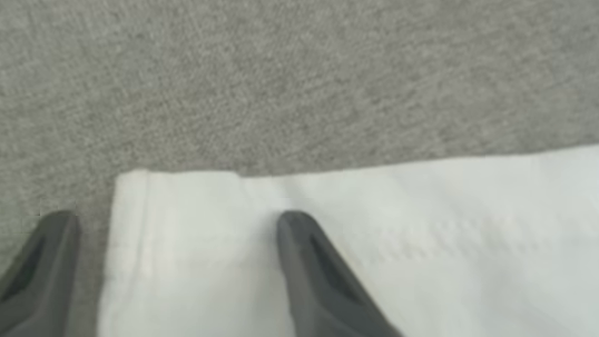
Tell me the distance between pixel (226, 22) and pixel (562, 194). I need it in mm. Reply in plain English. The distance separating pixel (226, 22) and pixel (562, 194) is roughly 76 mm.
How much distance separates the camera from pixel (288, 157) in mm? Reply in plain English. Along the camera's viewing axis, pixel (288, 157) is 111 mm out.
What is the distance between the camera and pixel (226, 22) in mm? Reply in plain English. The estimated depth of pixel (226, 22) from the camera is 119 mm.
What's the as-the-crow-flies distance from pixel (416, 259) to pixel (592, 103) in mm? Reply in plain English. Pixel (416, 259) and pixel (592, 103) sit about 50 mm from each other.
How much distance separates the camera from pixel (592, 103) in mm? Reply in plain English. Pixel (592, 103) lies at roughly 124 mm from the camera.
